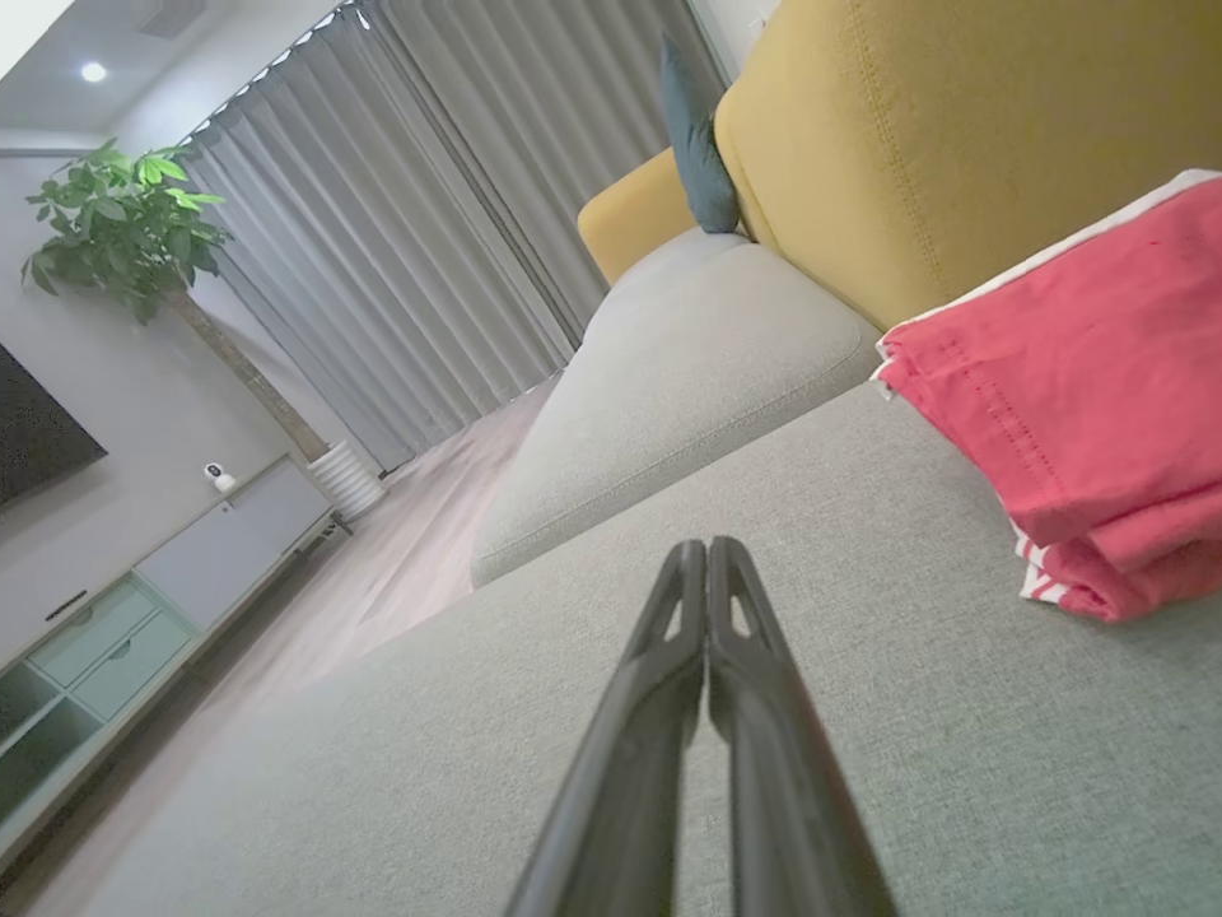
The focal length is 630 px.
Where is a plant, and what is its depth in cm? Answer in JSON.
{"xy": [126, 217], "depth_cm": 261.8}
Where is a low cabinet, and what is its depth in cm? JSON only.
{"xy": [102, 613], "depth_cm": 193.0}
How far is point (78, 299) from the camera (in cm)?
262.5
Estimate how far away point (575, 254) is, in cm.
359.7
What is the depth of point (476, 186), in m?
3.425
